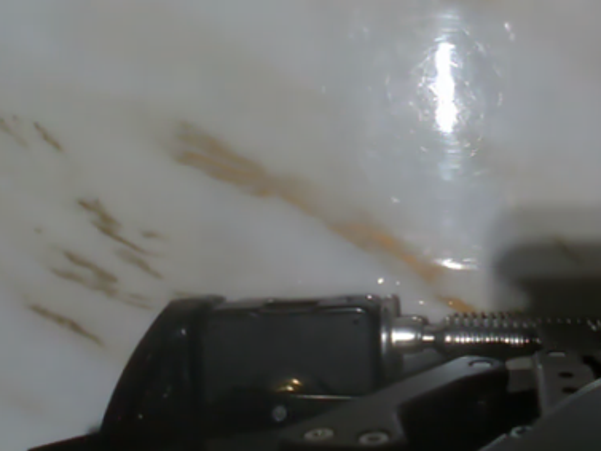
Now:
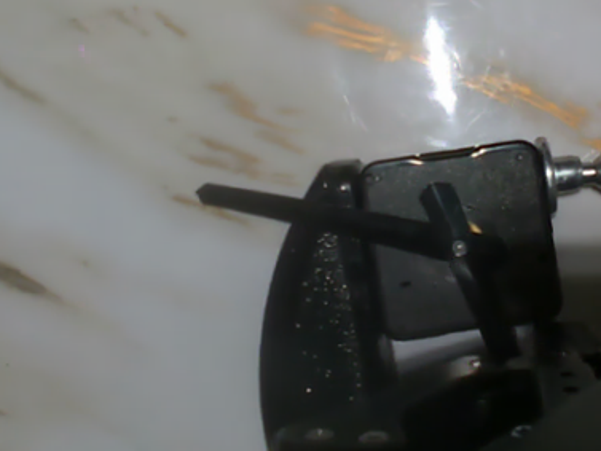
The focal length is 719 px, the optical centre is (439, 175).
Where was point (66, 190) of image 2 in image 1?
out of view
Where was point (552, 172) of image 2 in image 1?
[388, 337]
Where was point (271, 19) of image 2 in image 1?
[145, 144]
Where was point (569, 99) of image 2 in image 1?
[426, 254]
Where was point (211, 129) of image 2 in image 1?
[75, 244]
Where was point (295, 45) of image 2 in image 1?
[166, 171]
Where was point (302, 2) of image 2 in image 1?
[177, 130]
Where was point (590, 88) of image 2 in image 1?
[447, 246]
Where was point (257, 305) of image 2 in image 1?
[101, 421]
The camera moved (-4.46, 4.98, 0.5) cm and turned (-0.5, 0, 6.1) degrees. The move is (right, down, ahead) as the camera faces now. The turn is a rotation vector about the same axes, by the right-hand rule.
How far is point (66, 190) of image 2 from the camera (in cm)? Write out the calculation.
Same point in image 1: out of view, so can't triangulate
Depth ~ 24.5 cm
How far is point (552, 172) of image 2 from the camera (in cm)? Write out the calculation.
Same point in image 1: (388, 337)
Lens distortion: small
With the camera's turn undone = (388, 337) rotated by (0.5, 0, -6.1) degrees = (405, 335)
Parallax in y = 335 - 172 = 163 px
Pixels from centre = 335 - 175 = 160 px
Depth = (focal length * move down - pixels from centre * move ahead) / parallax = (719 * 4.98 - 160 * 0.5) / 163 = (3580.62 - 80) / 163 = 3500.62 / 163 = 21.5 cm
